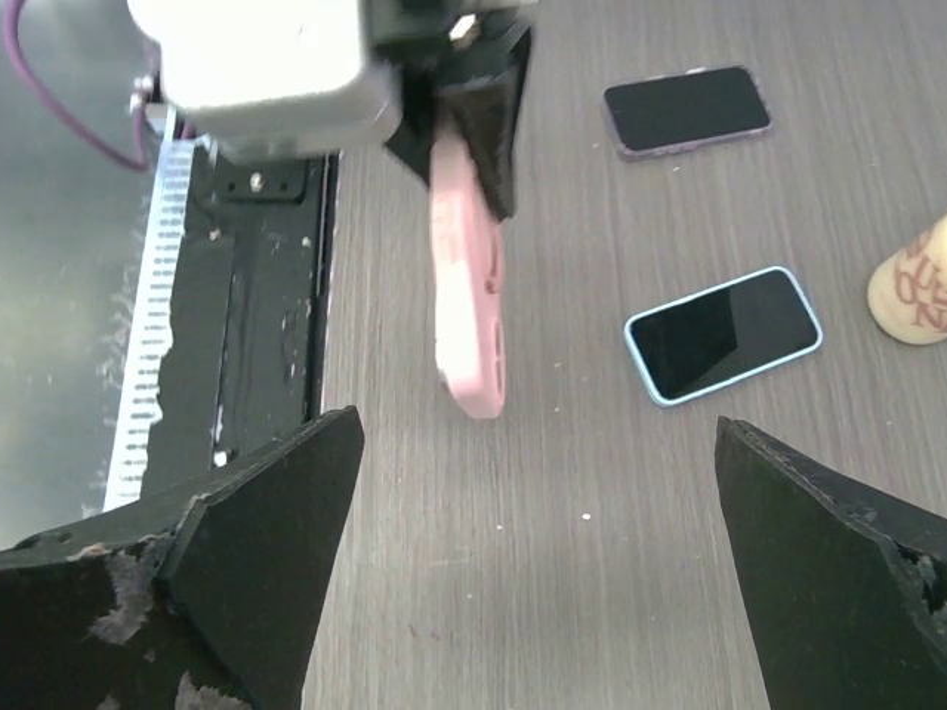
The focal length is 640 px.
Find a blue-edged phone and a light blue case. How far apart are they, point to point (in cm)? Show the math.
Blue-edged phone: pixel (737, 329), depth ≈ 50.4 cm
Light blue case: pixel (666, 403), depth ≈ 48.0 cm
Gap across the image ≈ 8.3 cm
Depth gap = 50.4 - 48.0 = 2.4 cm
Straight-line distance = √(gap across the image² + depth gap²) = √(8.3² + 2.4²) = 8.6 cm
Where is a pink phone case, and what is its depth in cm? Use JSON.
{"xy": [466, 243], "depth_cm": 22.6}
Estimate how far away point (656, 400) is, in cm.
48.1
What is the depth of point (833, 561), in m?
0.088
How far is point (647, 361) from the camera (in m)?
0.489
